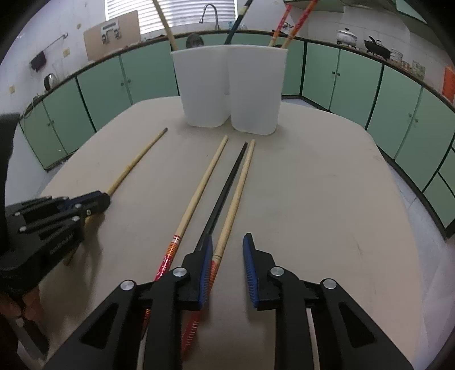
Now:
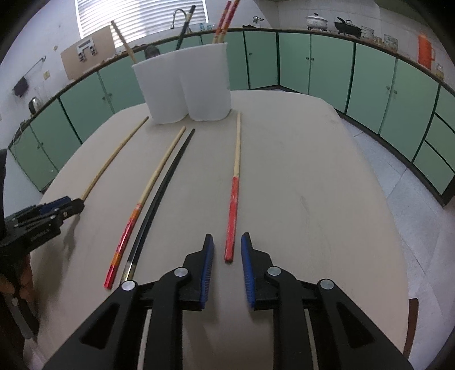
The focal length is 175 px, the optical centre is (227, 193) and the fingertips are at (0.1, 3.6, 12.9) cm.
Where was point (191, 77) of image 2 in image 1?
[243, 80]
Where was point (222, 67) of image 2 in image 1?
[280, 75]
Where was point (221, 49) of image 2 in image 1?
[283, 55]
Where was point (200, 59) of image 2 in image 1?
[259, 62]
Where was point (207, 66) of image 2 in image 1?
[265, 71]
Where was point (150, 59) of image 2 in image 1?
[195, 49]
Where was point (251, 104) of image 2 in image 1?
[296, 122]
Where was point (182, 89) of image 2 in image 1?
[227, 91]
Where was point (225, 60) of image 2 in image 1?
[283, 67]
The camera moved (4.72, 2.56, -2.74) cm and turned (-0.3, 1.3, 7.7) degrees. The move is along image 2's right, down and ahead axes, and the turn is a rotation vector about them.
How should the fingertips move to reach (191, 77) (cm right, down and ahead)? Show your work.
Match in image 1: (243, 80)
Lens distortion: too large to triangulate
Depth ≈ 20.2 cm
Right of the camera ≈ -5.0 cm
Down from the camera ≈ -16.2 cm
Offset = (right, down, depth) - fingertips = (-5.0, -16.2, 20.2) - (0.1, 3.6, 12.9) = (-5.1, -19.8, 7.3) cm
Would the fingertips close on that exact spot? no
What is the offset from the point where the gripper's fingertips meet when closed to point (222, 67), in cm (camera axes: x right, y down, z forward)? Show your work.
Match in image 1: (280, 75)
Lens distortion: too large to triangulate
Depth ≈ 19.3 cm
Right of the camera ≈ -0.7 cm
Down from the camera ≈ -17.3 cm
Offset = (right, down, depth) - fingertips = (-0.7, -17.3, 19.3) - (0.1, 3.6, 12.9) = (-0.8, -20.9, 6.4) cm
Would the fingertips close on that exact spot? no
